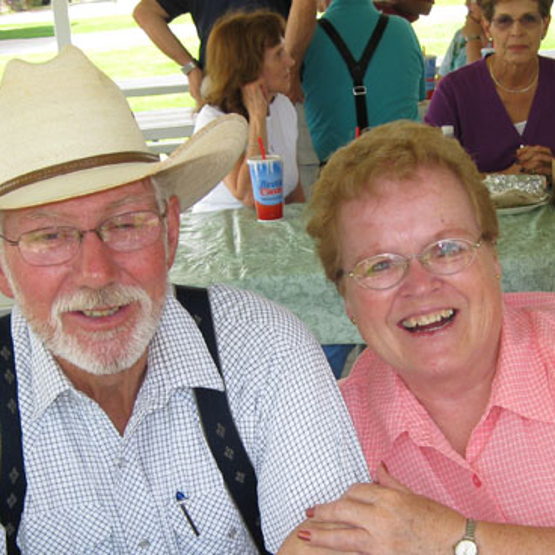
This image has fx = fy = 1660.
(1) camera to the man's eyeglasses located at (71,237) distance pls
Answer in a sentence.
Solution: The range from the camera to the man's eyeglasses located at (71,237) is 156 cm.
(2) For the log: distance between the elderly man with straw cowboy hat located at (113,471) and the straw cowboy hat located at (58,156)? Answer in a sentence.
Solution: The real-world distance between the elderly man with straw cowboy hat located at (113,471) and the straw cowboy hat located at (58,156) is approximately 30 cm.
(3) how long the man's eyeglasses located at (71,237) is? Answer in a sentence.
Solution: The object referred to as the man's eyeglasses located at (71,237) is roughly 15 cm long.
